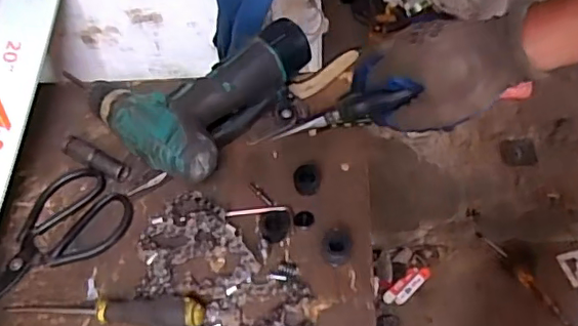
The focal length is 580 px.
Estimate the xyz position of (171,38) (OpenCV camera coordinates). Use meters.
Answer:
(-0.135, -0.142, 0.671)

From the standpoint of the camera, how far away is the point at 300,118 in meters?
0.615

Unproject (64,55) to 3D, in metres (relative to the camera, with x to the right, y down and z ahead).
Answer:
(-0.276, -0.131, 0.712)

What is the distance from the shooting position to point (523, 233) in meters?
1.438

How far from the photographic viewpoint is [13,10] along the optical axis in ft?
1.919

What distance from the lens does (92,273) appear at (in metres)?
0.541

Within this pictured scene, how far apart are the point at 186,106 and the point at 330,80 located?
16.6 cm

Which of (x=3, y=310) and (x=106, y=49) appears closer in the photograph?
(x=3, y=310)

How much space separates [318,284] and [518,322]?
38.60 inches

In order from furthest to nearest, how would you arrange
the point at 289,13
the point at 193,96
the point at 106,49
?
the point at 289,13 > the point at 106,49 > the point at 193,96

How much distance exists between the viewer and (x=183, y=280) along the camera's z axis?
521 mm

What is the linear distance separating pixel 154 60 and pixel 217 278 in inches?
12.07

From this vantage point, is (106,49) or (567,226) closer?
(106,49)

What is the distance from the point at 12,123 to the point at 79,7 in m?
0.168

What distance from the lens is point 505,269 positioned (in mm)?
1392

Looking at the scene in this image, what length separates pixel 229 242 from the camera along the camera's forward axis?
1.752ft

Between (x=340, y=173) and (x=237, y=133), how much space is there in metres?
0.114

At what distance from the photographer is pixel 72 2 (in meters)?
0.644

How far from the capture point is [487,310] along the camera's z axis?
1345 mm

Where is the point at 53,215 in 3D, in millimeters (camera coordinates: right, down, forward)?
(-235, 53, 570)

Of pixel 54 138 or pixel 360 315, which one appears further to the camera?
pixel 54 138

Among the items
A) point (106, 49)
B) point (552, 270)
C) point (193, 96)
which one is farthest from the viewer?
point (552, 270)

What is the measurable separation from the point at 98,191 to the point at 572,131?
132.2 centimetres
